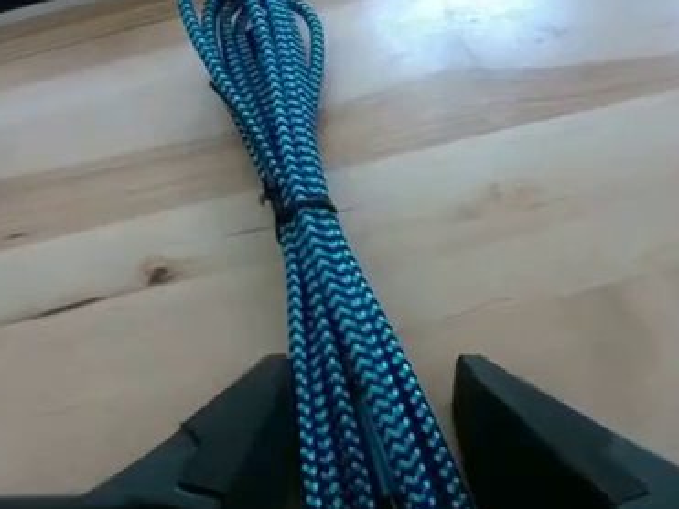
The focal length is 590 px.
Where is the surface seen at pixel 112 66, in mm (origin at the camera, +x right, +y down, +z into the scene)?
(-61, -51, 161)

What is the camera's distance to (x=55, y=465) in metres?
0.106

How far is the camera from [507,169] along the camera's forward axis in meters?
0.127

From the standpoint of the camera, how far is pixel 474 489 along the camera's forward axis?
0.093 m

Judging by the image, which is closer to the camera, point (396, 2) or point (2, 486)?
point (2, 486)

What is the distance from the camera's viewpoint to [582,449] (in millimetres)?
70

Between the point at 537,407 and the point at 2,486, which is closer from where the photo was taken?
the point at 537,407

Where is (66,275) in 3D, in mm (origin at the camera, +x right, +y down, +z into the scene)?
(-59, 5, 126)

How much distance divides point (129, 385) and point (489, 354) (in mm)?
68

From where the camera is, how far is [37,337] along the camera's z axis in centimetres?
12.0

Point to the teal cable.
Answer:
(291, 205)

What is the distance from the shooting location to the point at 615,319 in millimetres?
106

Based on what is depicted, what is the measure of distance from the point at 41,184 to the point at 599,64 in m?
0.135

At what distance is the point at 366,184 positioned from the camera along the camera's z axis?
5.00 inches

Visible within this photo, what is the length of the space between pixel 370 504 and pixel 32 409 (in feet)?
0.231

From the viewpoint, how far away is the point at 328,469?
8.7 cm
